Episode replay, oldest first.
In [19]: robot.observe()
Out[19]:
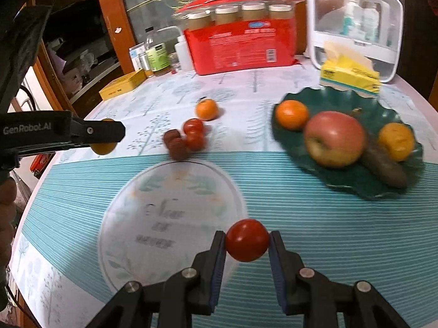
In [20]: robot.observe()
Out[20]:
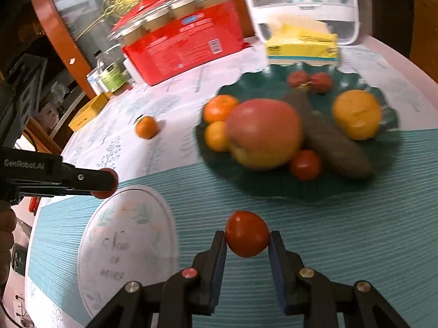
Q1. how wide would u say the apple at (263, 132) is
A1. 2.6 inches or so.

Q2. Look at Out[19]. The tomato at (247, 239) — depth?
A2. The camera is 4.2 inches from the tomato at (247, 239).

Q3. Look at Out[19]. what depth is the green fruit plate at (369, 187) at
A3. It's roughly 6.9 inches from the lens.

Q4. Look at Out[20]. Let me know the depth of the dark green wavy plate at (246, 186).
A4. It's about 6.2 inches away.

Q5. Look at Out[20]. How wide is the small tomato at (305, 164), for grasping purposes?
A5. 1.0 inches, roughly.

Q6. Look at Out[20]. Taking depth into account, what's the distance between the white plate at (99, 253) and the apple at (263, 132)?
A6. Close to 10.1 inches.

